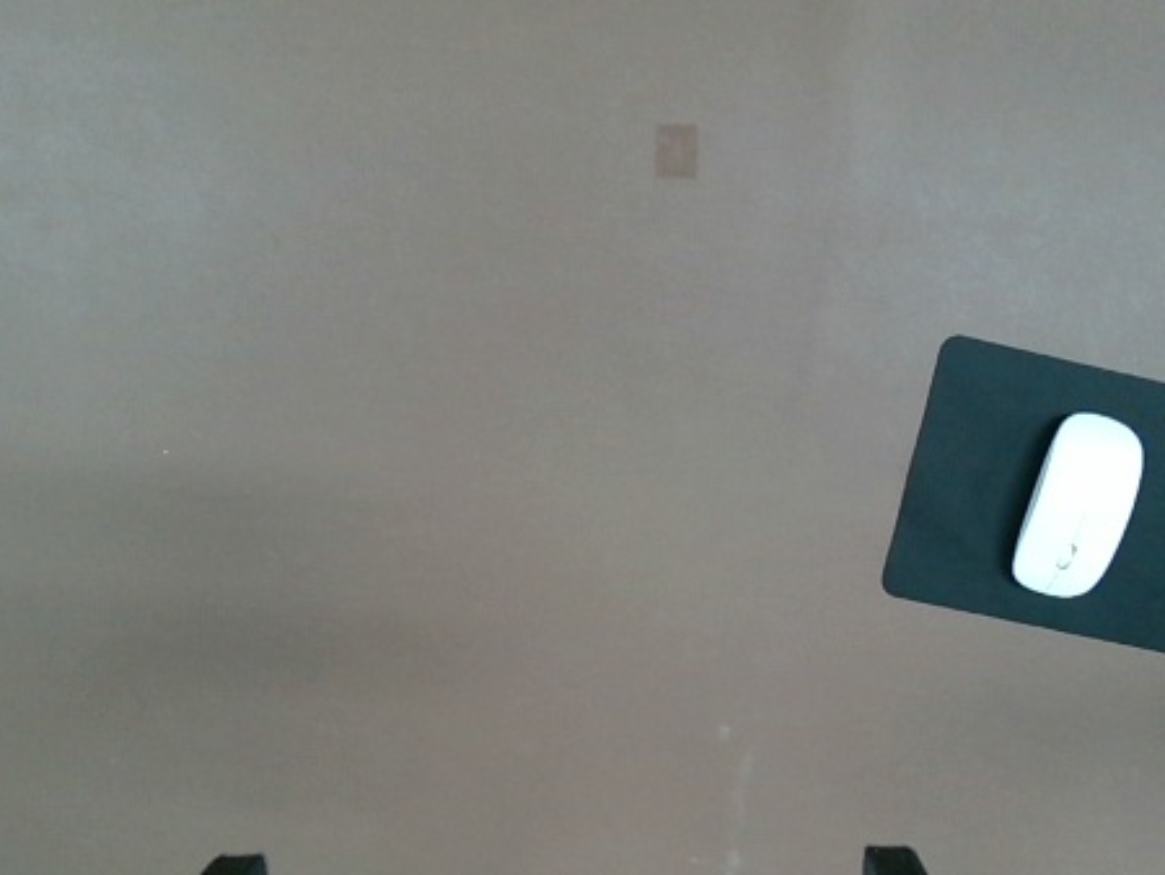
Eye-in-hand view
> Which direction must the white mouse be moved, horizontally, to be centred in the photograph?
Left.
> Would the white mouse turn out narrow enough for fingers spreading to 14 cm?
Yes.
